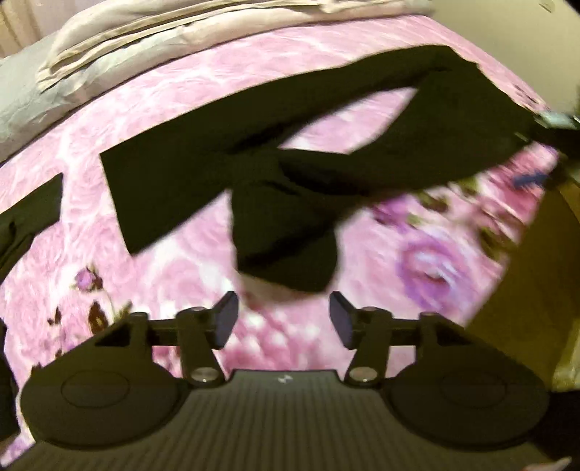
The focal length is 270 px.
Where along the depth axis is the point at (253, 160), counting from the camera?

324 mm

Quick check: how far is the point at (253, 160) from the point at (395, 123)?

232 mm

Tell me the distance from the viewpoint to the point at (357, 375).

63 mm

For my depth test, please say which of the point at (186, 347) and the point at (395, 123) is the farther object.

the point at (395, 123)

